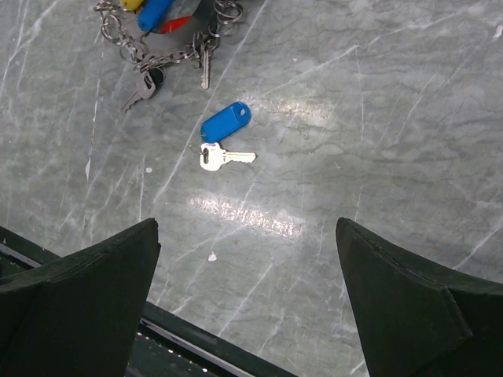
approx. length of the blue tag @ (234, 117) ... 4.8cm
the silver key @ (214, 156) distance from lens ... 27.1cm
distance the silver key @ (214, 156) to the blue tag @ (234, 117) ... 3.9cm
